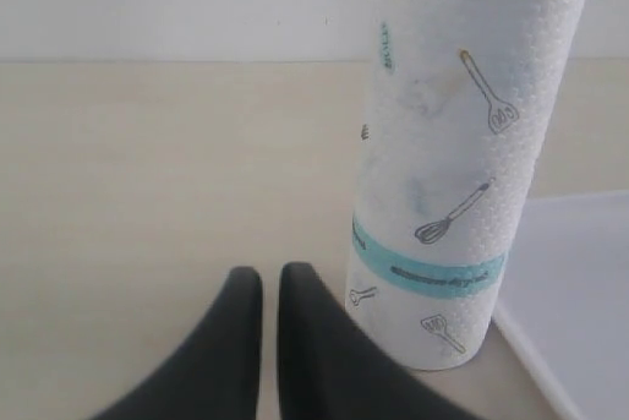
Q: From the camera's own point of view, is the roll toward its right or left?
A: right
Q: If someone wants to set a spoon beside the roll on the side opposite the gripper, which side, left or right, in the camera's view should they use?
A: right
